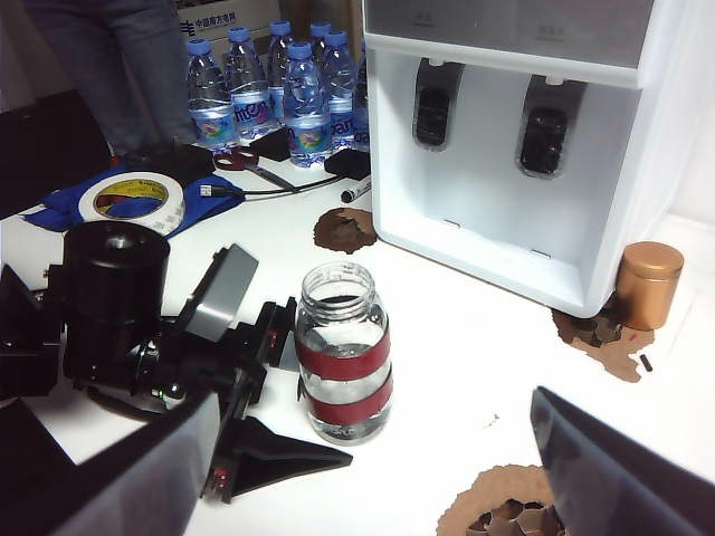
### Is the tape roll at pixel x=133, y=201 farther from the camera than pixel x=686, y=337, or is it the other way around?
the tape roll at pixel x=133, y=201

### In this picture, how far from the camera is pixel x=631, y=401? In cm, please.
40.6 centimeters

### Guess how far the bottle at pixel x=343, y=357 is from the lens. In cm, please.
32.0 centimeters

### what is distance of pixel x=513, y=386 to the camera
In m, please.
0.420 meters

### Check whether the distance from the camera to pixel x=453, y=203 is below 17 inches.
no

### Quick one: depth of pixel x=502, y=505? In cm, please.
34.0 centimeters

